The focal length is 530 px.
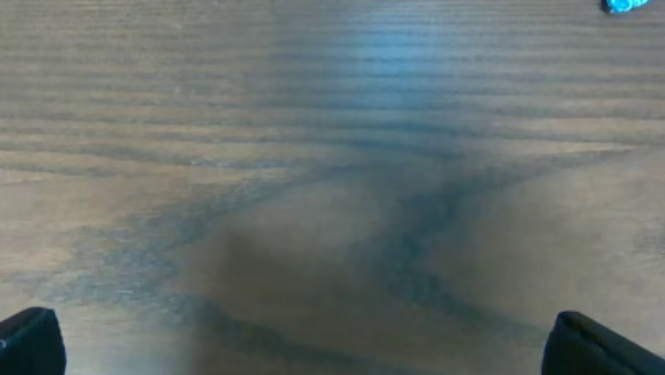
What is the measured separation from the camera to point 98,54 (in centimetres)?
20.7

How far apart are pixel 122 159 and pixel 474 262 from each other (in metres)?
0.133

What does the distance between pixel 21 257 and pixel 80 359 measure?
4.3 cm

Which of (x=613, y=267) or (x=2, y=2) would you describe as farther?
(x=2, y=2)

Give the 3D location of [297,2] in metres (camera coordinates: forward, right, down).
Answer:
(0.218, -0.015, -0.078)

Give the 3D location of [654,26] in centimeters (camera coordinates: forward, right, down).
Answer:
(22.1, 13.3, -6.7)

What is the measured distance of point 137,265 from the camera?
18.2cm

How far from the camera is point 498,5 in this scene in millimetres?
221

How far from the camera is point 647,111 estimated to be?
0.683ft

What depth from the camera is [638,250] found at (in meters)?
0.191

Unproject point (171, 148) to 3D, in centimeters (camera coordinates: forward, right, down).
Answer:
(19.6, -6.1, -1.5)

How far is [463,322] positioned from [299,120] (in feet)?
0.301

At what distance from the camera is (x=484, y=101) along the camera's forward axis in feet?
0.678

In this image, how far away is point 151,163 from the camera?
0.194m

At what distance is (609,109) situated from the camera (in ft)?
0.682

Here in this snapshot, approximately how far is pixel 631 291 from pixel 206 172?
153 millimetres

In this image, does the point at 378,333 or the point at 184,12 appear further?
the point at 184,12

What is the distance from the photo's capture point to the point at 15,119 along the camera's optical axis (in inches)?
7.74

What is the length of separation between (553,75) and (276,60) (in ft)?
0.362

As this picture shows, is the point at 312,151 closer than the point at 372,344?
No

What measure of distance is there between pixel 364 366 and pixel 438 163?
76mm
